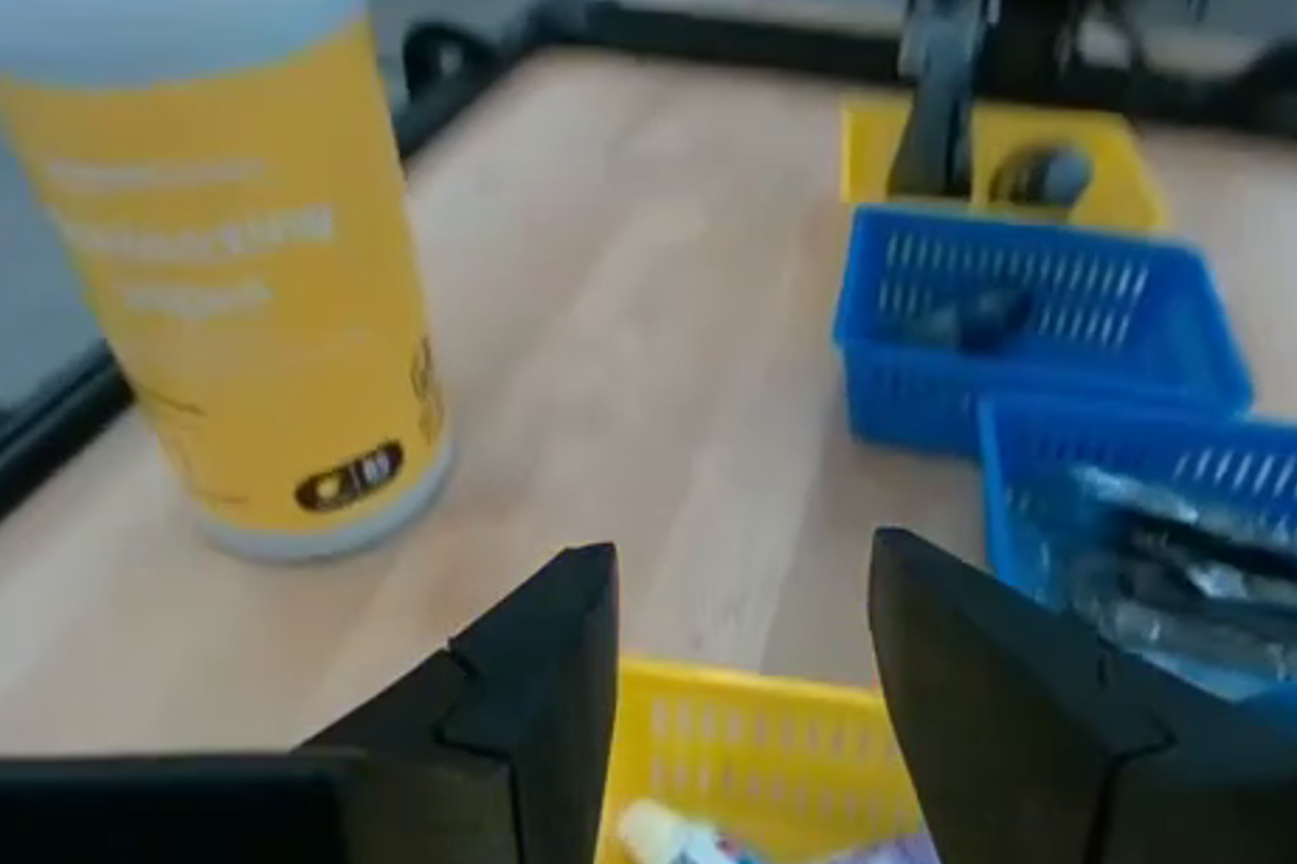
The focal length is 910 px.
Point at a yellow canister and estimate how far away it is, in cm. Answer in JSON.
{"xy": [150, 4], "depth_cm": 21.4}
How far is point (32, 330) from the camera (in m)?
1.842
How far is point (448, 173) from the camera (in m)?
0.570
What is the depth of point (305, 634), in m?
0.320
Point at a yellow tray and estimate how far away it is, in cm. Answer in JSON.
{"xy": [755, 750], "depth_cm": 24.9}
